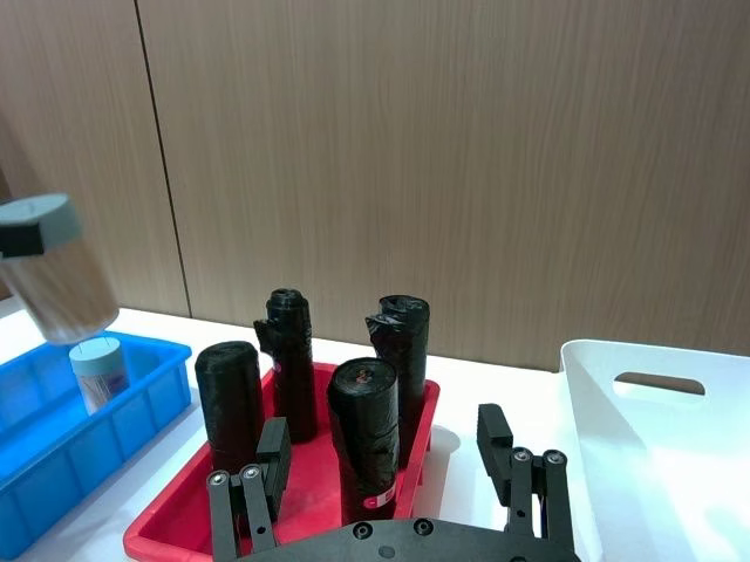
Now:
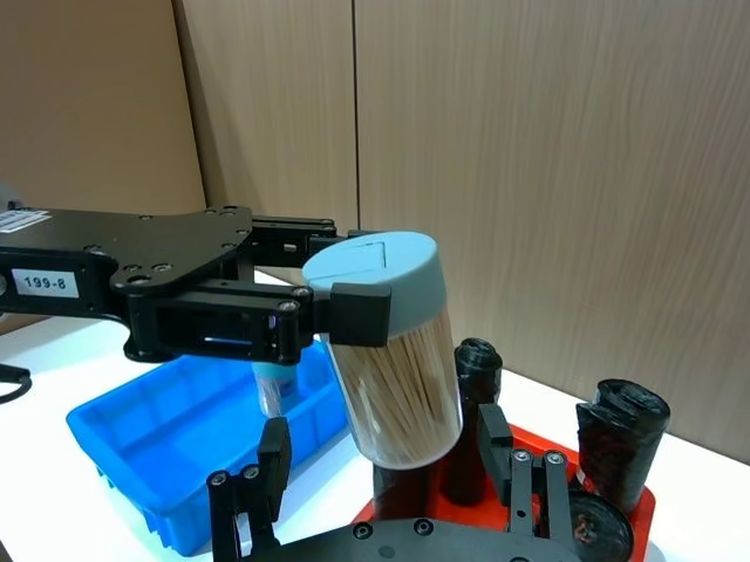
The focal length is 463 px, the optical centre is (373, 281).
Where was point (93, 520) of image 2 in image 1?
out of view
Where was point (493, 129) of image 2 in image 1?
[283, 128]
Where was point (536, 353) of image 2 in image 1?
[352, 318]
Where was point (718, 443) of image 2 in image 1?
[492, 355]
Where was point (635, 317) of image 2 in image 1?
[418, 269]
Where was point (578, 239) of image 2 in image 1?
[365, 212]
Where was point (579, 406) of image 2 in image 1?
[368, 319]
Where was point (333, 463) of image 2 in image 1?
[173, 442]
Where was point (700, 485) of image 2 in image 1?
[481, 387]
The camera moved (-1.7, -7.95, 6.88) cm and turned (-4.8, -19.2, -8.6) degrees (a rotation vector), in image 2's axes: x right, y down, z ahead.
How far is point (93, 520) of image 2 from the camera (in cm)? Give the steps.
In image 1: out of view, so can't triangulate
Depth by eye: about 41.4 cm
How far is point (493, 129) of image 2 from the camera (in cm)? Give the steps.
In image 1: (283, 128)
Lens distortion: small
Without the rotation = (283, 128) rotated by (4.8, 19.2, 8.6) degrees = (467, 83)
Parallax in y = 83 - 129 = -46 px
Pixels from centre = 83 - 281 = -198 px
Depth = (focal length * move down - pixels from centre * move ahead) / parallax = (463 * (-7.95) - (-198) * 6.88) / (-46) = (-3680.85 - (-1362.24)) / (-46) = -2318.61 / (-46) = 50.4 cm
